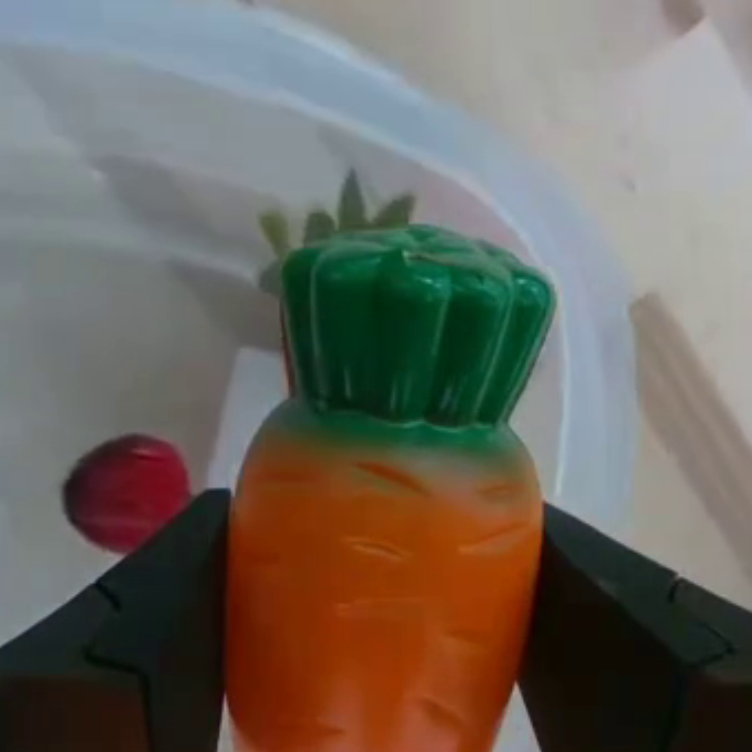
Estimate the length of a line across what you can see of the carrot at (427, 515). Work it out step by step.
Real size: about 3.6 cm
Edges: (231, 506), (543, 521)
Size in the image = sqrt((543 - 231)^2 + (521 - 506)^2) = 312 px
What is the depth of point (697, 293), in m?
0.18
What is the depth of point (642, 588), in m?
0.07
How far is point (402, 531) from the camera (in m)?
0.08
